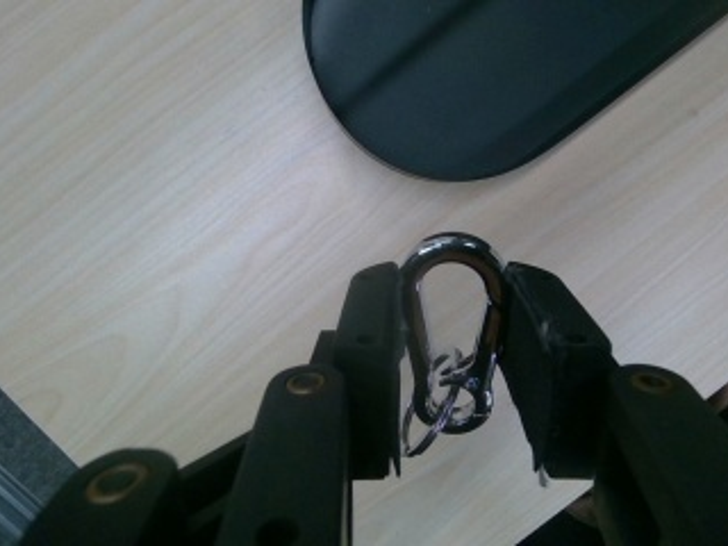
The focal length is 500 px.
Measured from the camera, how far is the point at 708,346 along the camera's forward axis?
284 mm

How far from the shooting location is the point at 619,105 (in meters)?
0.265

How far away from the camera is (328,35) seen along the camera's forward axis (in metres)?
0.261

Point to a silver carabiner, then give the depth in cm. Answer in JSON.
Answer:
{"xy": [451, 331], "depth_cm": 28.3}

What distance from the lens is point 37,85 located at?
0.878 ft

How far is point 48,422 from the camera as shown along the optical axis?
292 mm

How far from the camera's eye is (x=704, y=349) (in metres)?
0.284

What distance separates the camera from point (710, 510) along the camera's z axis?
0.045 m

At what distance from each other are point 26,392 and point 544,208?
0.309 m

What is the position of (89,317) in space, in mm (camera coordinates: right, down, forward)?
(-150, 24, 284)

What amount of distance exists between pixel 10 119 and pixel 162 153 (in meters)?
0.077

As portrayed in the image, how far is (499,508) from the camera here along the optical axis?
0.981 ft

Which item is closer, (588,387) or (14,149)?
(588,387)

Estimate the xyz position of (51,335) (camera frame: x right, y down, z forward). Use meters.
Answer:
(-0.171, 0.034, 0.285)

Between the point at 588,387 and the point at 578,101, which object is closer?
the point at 588,387

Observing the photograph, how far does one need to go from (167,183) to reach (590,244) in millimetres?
238

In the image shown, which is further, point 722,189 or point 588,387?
point 722,189

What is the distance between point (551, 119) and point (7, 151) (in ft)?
0.952
